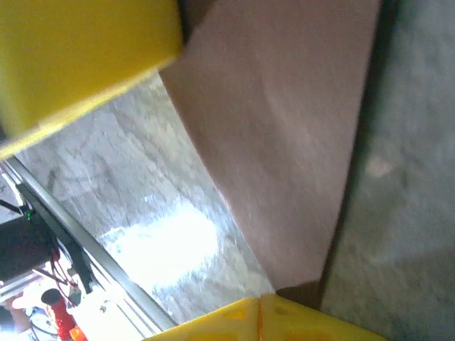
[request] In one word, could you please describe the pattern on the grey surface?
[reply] Marbled
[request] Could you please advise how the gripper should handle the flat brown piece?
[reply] Please grip it gently by an edge and lift slowly so that it doesn't crease or tear.
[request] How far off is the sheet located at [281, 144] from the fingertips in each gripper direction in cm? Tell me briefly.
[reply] Estimate: 0.4 centimeters to the right, 5.3 centimeters up and 0.7 centimeters back.
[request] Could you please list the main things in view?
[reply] Brown sheet, grey surface, yellow gripper parts, metal rail, background equipment
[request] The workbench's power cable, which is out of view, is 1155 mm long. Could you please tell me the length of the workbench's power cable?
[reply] The workbench's power cable is 1155 mm long.
